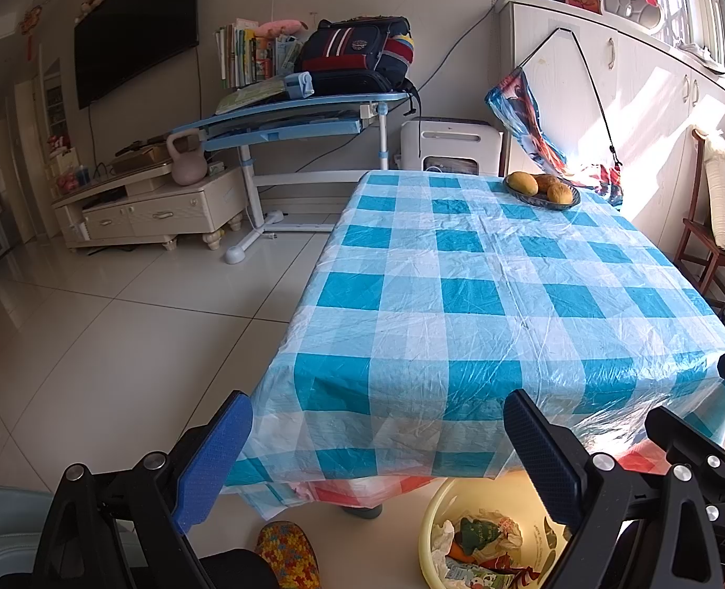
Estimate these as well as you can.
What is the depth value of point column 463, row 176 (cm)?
57.6 centimeters.
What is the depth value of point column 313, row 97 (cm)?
78.0 centimeters.
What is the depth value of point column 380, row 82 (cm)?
76.3 centimeters.
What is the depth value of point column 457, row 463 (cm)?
26.4 centimeters.
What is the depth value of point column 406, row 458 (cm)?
26.8 centimeters.
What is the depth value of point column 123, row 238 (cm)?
141.3 centimeters.
